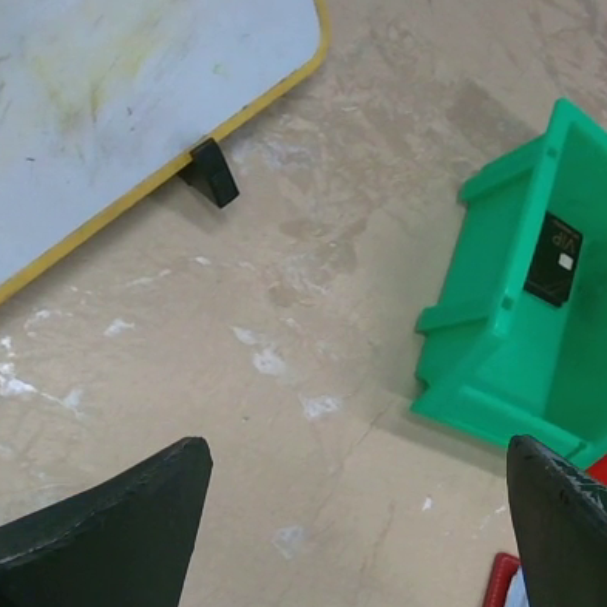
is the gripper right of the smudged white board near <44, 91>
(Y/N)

Y

